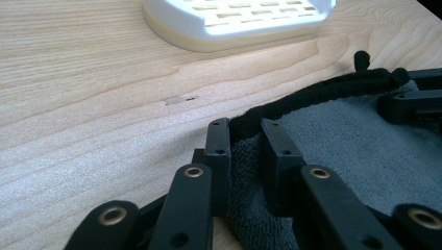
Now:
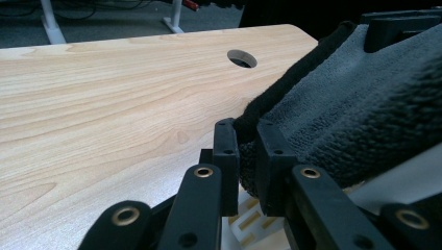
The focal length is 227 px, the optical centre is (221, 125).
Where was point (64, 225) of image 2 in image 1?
out of view
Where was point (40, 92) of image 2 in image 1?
out of view
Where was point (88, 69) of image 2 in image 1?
out of view
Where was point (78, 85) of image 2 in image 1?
out of view
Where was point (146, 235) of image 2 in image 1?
on the gripper
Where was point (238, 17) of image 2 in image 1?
out of view
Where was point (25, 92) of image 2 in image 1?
out of view
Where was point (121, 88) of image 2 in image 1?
out of view
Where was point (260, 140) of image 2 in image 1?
on the gripper
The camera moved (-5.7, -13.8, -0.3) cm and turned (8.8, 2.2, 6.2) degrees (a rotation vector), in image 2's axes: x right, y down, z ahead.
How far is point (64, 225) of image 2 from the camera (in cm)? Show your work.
Same point in image 1: out of view, so can't triangulate
Depth by eye ≈ 14.7 cm
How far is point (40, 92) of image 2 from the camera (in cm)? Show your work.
Same point in image 1: out of view, so can't triangulate
Depth by eye ≈ 21.1 cm
